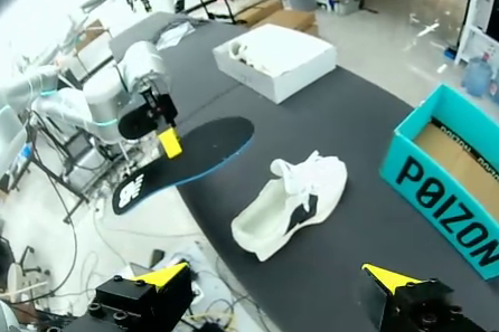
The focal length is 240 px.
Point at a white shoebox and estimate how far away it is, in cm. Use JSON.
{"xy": [293, 56], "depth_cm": 69.4}
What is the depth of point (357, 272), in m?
0.449
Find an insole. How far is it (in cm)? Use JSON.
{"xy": [212, 144], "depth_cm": 33.3}
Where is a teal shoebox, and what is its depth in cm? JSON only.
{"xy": [455, 164], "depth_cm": 51.9}
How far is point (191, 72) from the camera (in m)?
0.927
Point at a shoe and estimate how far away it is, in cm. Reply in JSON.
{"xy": [299, 200], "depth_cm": 44.7}
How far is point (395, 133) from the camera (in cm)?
41.8
